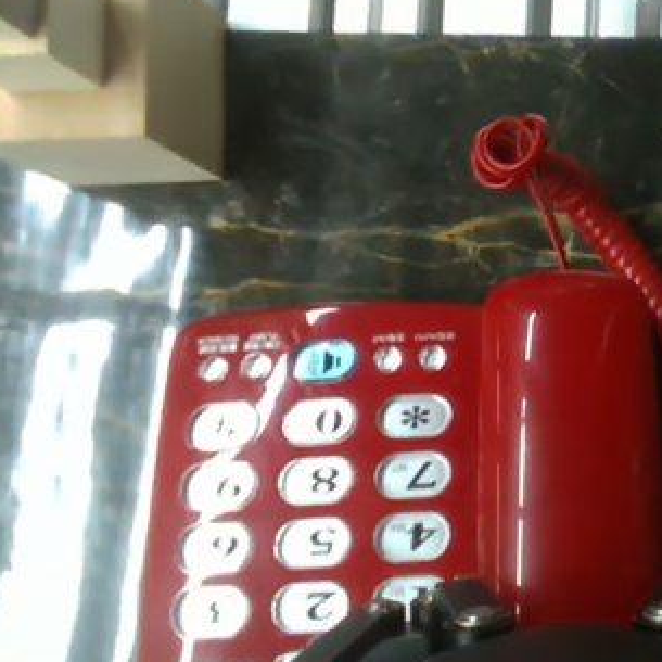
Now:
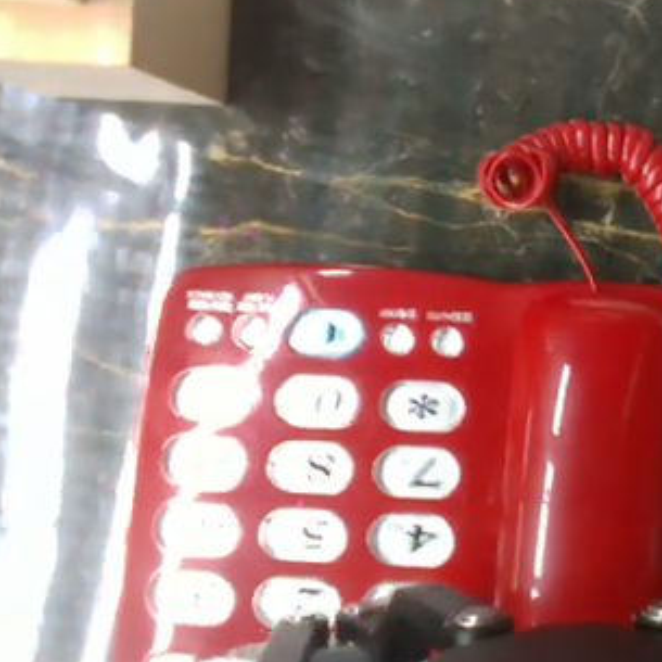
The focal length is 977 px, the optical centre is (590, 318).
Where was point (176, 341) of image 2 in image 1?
[190, 383]
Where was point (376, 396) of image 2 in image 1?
[372, 411]
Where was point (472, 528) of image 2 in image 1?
[466, 520]
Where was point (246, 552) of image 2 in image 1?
[261, 564]
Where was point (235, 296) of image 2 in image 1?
[241, 338]
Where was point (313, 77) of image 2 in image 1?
[299, 149]
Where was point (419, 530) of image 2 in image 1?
[420, 528]
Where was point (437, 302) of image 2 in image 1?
[422, 325]
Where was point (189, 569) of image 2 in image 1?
[210, 586]
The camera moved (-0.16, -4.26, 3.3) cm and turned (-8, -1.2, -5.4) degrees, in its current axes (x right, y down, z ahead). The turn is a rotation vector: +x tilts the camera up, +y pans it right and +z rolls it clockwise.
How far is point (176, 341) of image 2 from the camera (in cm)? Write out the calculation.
In image 1: (190, 383)
Lens distortion: small
Without the rotation = (190, 383) rotated by (8, 1.2, 5.4) degrees = (215, 210)
Parallax in y = 210 - 341 = -131 px
Pixels from centre = 210 - 318 = -108 px
Depth = (focal length × move down - pixels from centre × move ahead) / parallax = (977 × (-4.26) - (-108) × 3.3) / (-131) = (-4162.02 - (-356.4)) / (-131) = -3805.62 / (-131) = 29.1 cm
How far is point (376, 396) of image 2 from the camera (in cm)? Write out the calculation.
In image 1: (372, 411)
Lens distortion: small
Without the rotation = (372, 411) rotated by (8, 1.2, 5.4) degrees = (392, 255)
Parallax in y = 255 - 396 = -141 px
Pixels from centre = 255 - 318 = -63 px
Depth = (focal length × move down - pixels from centre × move ahead) / parallax = (977 × (-4.26) - (-63) × 3.3) / (-141) = (-4162.02 - (-207.9)) / (-141) = -3954.12 / (-141) = 28.0 cm
